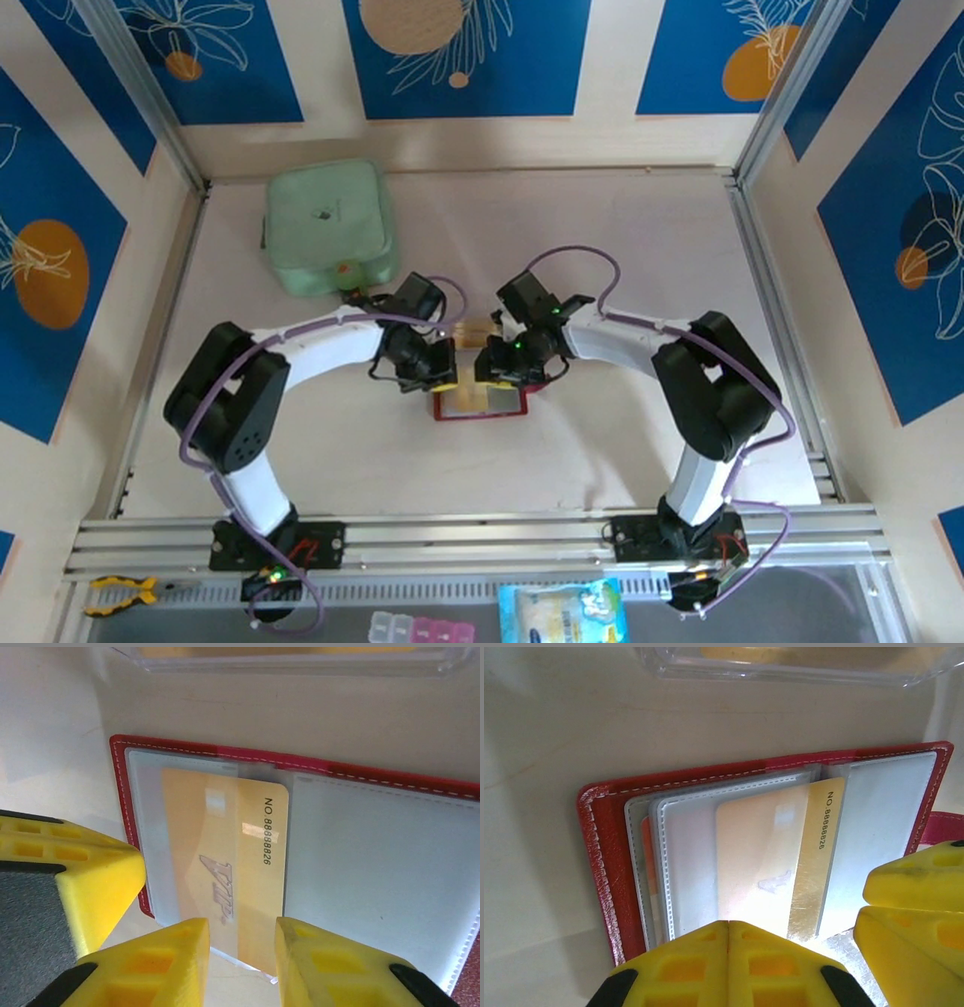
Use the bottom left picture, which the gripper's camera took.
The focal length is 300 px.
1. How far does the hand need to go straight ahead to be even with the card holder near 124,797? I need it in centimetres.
Roughly 7.0 cm ahead of the tips.
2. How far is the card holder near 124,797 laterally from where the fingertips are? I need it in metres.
Should be 0.060 m to the left.
